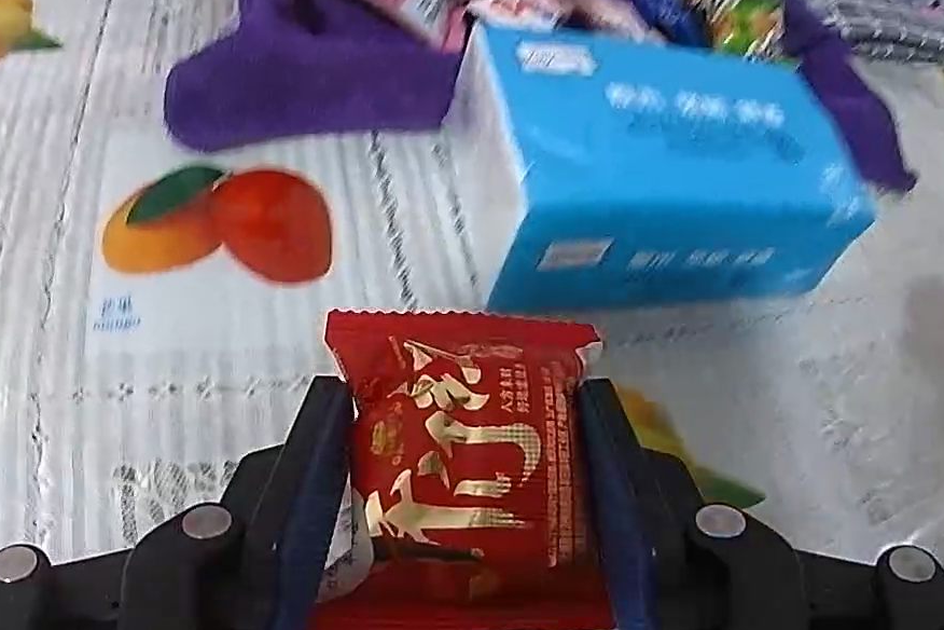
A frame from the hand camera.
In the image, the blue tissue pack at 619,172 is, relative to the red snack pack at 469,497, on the right.
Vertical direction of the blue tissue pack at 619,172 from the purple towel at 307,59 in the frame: down
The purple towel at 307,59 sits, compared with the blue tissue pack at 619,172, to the left in the photo.
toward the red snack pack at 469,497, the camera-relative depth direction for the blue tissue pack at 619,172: closer
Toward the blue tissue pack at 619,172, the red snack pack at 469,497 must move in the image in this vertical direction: up.
